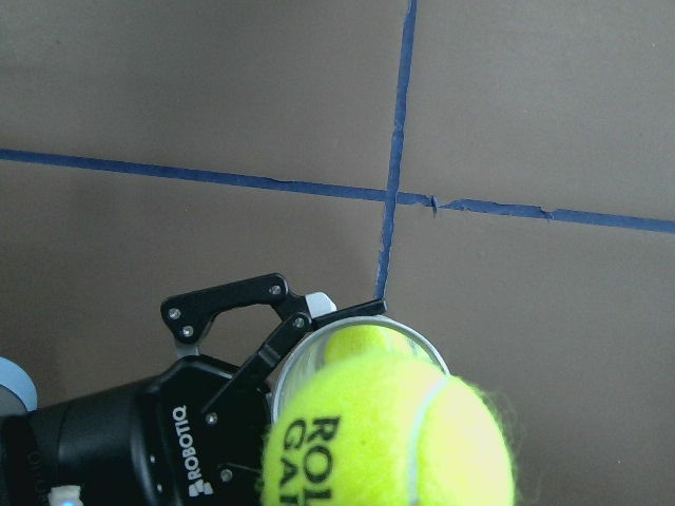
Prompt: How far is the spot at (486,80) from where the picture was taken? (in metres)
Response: 0.420 metres

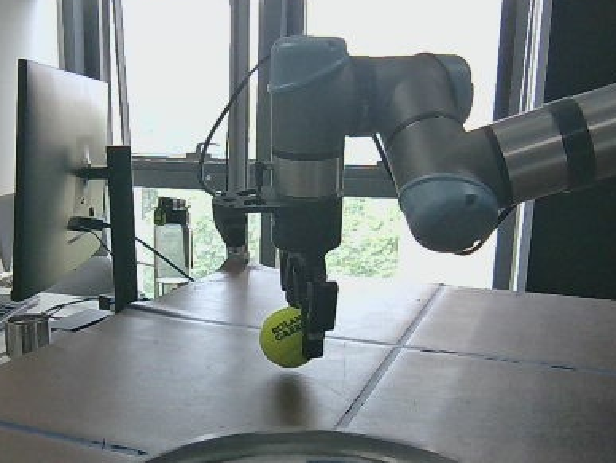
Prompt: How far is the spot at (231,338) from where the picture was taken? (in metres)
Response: 0.950 metres

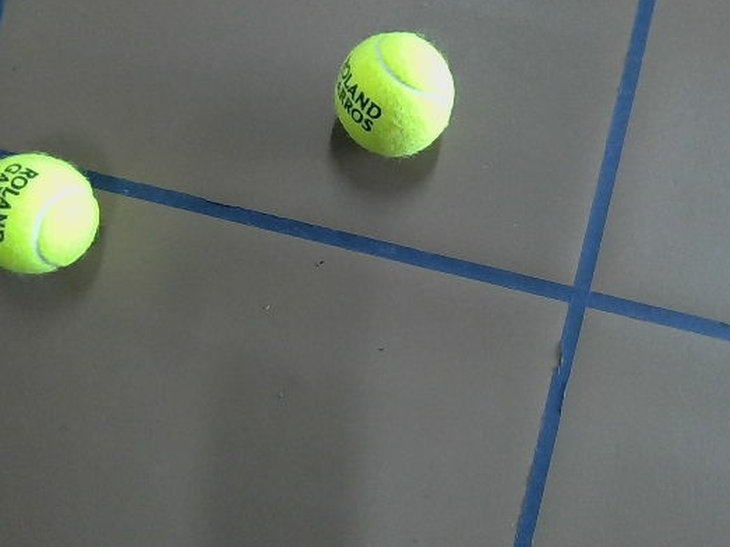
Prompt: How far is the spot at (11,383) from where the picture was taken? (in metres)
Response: 0.407 metres

